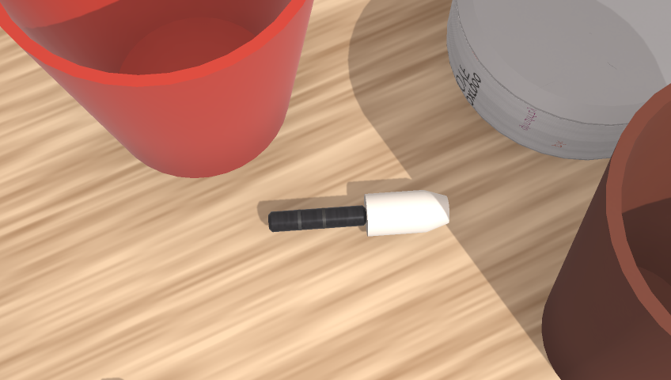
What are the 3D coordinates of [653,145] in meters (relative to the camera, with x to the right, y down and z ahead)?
(0.072, -0.010, 0.211)

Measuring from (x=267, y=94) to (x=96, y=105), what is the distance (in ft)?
0.15

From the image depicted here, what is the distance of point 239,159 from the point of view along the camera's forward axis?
29.0 cm

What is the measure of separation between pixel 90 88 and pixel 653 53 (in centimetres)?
16.3

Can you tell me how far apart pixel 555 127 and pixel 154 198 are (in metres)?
0.13

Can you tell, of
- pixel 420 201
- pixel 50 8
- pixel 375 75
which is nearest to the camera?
pixel 50 8

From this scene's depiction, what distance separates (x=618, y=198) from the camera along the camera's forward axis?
18.2 cm

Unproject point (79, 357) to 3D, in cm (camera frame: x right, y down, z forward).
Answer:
(-7.6, 5.0, 27.8)

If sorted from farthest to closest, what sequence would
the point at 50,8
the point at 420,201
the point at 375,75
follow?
the point at 375,75
the point at 420,201
the point at 50,8

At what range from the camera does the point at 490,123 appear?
30.0 cm

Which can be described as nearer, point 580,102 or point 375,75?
point 580,102

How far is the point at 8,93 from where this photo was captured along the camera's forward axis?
0.31 metres

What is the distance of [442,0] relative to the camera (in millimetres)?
322

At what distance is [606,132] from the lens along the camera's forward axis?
277 mm

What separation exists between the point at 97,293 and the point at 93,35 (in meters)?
0.08

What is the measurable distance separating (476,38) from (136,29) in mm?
111

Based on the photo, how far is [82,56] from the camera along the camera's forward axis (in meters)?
0.28

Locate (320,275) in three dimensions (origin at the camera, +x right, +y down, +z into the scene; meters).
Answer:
(-0.005, 0.026, 0.287)

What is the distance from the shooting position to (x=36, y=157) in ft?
0.99

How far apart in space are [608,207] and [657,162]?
0.05 meters

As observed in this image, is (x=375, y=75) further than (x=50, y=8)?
Yes

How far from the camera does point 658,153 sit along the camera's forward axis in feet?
0.71

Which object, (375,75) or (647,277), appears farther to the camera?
(375,75)
